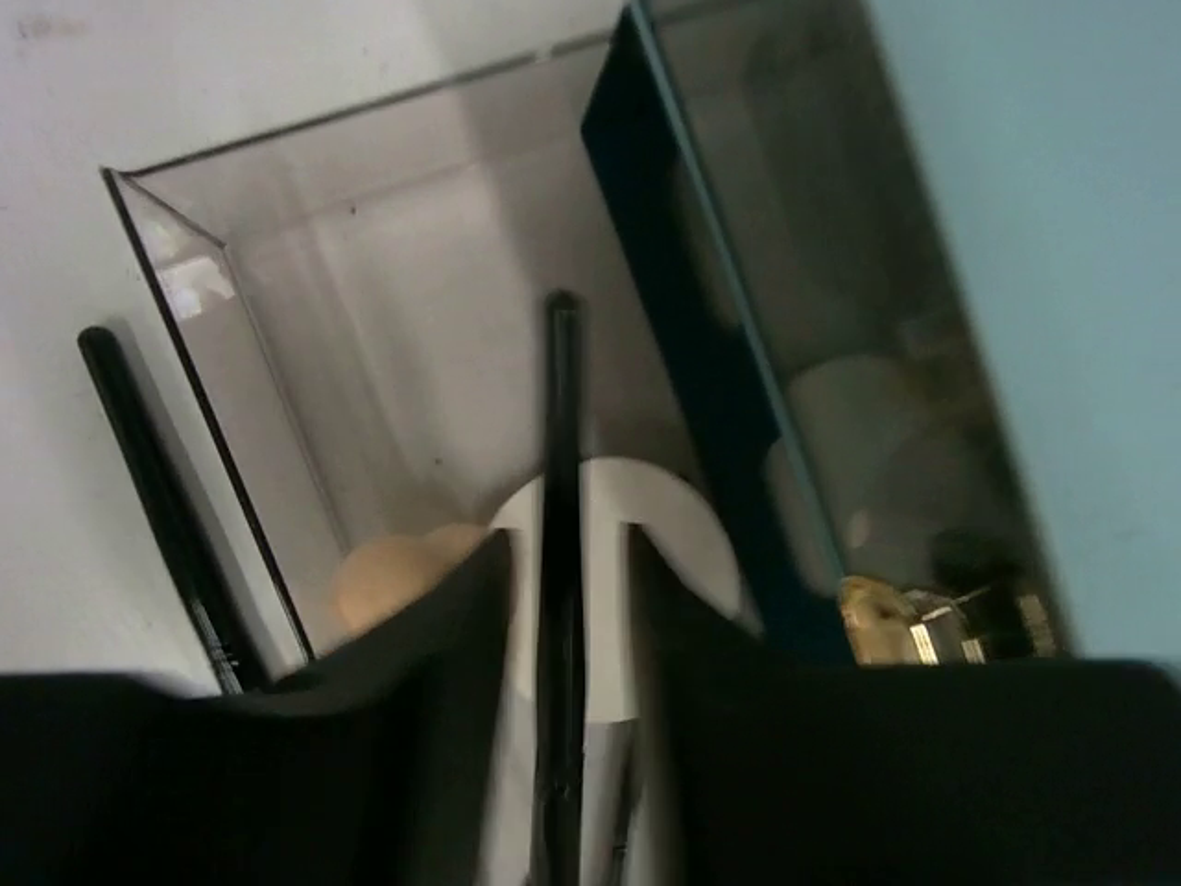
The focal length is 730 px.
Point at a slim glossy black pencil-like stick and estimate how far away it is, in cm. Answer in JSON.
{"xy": [181, 543], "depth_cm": 23.1}
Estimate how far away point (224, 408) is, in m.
0.24
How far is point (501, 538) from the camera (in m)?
0.14
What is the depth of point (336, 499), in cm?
24.5
